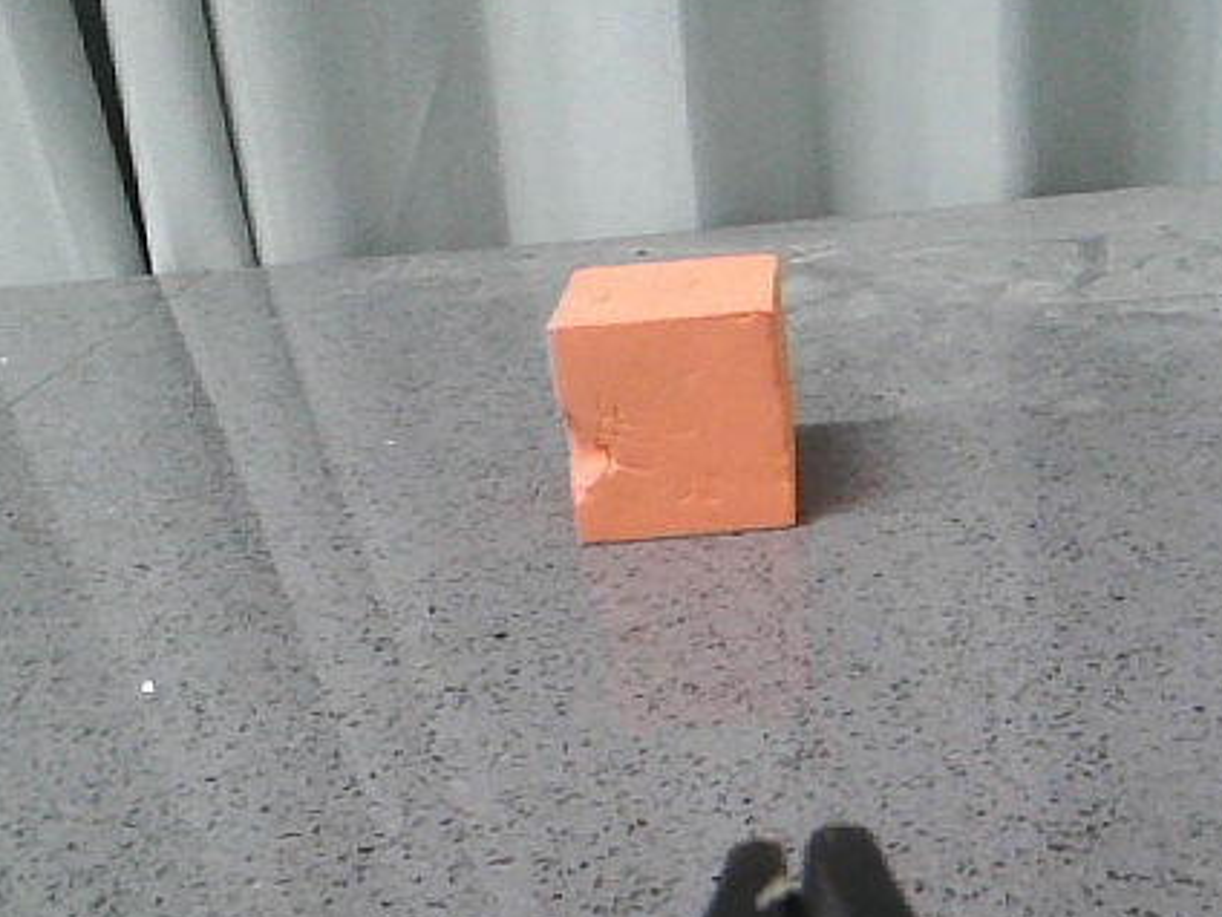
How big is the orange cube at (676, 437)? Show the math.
Actual size ≈ 7.9 cm
Edges: (661, 262), (685, 535)
Apparent size = sqrt((685 - 661)^2 + (535 - 262)^2) = 274 px
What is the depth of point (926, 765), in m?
0.280
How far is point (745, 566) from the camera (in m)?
0.369
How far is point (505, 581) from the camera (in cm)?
37.5
